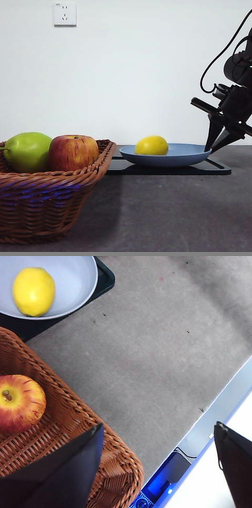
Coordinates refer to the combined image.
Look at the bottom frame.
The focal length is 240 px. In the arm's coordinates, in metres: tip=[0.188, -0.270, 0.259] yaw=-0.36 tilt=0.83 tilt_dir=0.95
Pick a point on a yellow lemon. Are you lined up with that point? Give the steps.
Yellow lemon: at (33, 290)
Spot straight below the gripper: (118, 467)
Offset right in the picture ≈ -0.144 m
Offset up in the picture ≈ 0.245 m
Picture right, in the arm's axes = (cos(yaw), sin(yaw)) = (cos(-0.36), sin(-0.36)) = (0.936, -0.352)
Picture up, in the arm's axes = (-sin(yaw), cos(yaw)) = (0.352, 0.936)
Move = offset right × picture right + offset up × picture up = -0.144 × (0.936, -0.352) + 0.245 × (0.352, 0.936) = (-0.049, 0.280) m
Goal = tip + move = (0.188, -0.270) + (-0.049, 0.280) = (0.139, 0.010) m
Distance to move = √((-0.049)² + 0.280²) = 0.284 m
Lined up (within 0.02 m)? 0.284 ≥ 0.02, so no
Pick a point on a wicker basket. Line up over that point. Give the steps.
Wicker basket: at (67, 429)
Spot straight below the gripper: (118, 467)
Offset right in the picture ≈ -0.073 m
Offset up in the picture ≈ 0.052 m
Picture right, in the arm's axes = (cos(yaw), sin(yaw)) = (cos(-0.36), sin(-0.36)) = (0.936, -0.352)
Picture up, in the arm's axes = (-sin(yaw), cos(yaw)) = (0.352, 0.936)
Move = offset right × picture right + offset up × picture up = -0.073 × (0.936, -0.352) + 0.052 × (0.352, 0.936) = (-0.050, 0.074) m
Goal = tip + move = (0.188, -0.270) + (-0.050, 0.074) = (0.138, -0.196) m
Distance to move = √((-0.050)² + 0.074²) = 0.089 m
Lined up to begin with (within 0.02 m)? 0.089 ≥ 0.02, so no
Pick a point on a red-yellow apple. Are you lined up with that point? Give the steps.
Red-yellow apple: at (13, 403)
Spot straight below the gripper: (118, 467)
Offset right in the picture ≈ -0.128 m
Offset up in the picture ≈ 0.064 m
Picture right, in the arm's axes = (cos(yaw), sin(yaw)) = (cos(-0.36), sin(-0.36)) = (0.936, -0.352)
Picture up, in the arm's axes = (-sin(yaw), cos(yaw)) = (0.352, 0.936)
Move = offset right × picture right + offset up × picture up = -0.128 × (0.936, -0.352) + 0.064 × (0.352, 0.936) = (-0.097, 0.105) m
Goal = tip + move = (0.188, -0.270) + (-0.097, 0.105) = (0.091, -0.165) m
Distance to move = √((-0.097)² + 0.105²) = 0.143 m
Lined up (within 0.02 m)? 0.143 ≥ 0.02, so no
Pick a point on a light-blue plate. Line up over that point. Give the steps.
Light-blue plate: at (77, 277)
Spot straight below the gripper: (118, 467)
Offset right in the picture ≈ -0.095 m
Offset up in the picture ≈ 0.336 m
Picture right, in the arm's axes = (cos(yaw), sin(yaw)) = (cos(-0.36), sin(-0.36)) = (0.936, -0.352)
Picture up, in the arm's axes = (-sin(yaw), cos(yaw)) = (0.352, 0.936)
Move = offset right × picture right + offset up × picture up = -0.095 × (0.936, -0.352) + 0.336 × (0.352, 0.936) = (0.029, 0.348) m
Goal = tip + move = (0.188, -0.270) + (0.029, 0.348) = (0.217, 0.078) m
Distance to move = √(0.029² + 0.348²) = 0.349 m
Lined up to begin with (within 0.02 m)? 0.349 ≥ 0.02, so no
